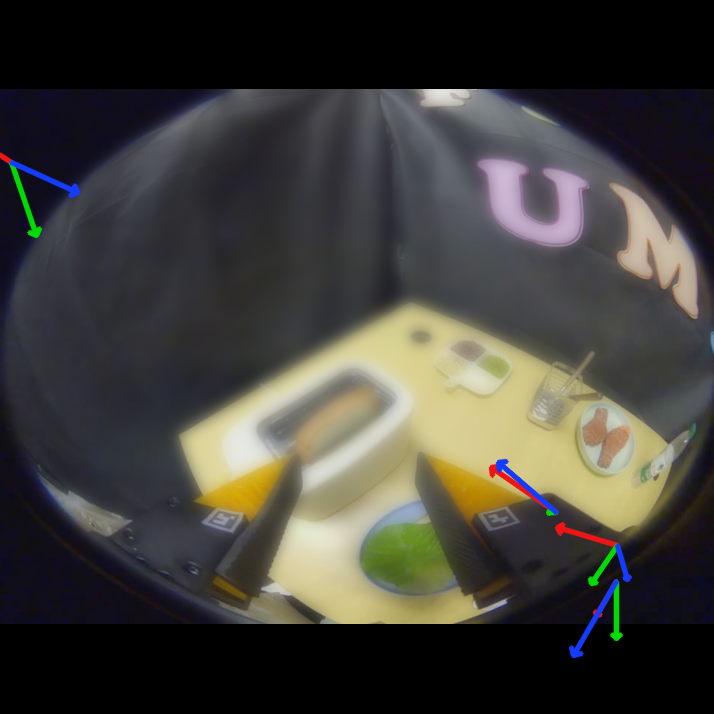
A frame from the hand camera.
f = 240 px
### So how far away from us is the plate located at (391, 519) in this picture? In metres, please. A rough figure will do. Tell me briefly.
0.26 m from the camera.

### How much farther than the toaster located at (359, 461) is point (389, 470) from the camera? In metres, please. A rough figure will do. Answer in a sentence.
Point (389, 470) is 0.11 m farther back.

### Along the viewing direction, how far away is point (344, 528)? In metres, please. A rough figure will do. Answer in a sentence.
It's about 0.27 m away.

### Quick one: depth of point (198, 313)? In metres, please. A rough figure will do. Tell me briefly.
Close to 0.55 m.

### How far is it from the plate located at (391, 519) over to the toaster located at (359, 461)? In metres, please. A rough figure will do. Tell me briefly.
Around 0.15 m.

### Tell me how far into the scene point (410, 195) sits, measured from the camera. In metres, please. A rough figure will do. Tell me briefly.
0.67 m, roughly.

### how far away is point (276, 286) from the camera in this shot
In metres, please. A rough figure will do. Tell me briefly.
Close to 0.69 m.

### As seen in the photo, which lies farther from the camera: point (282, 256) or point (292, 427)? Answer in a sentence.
I'd go with point (282, 256).

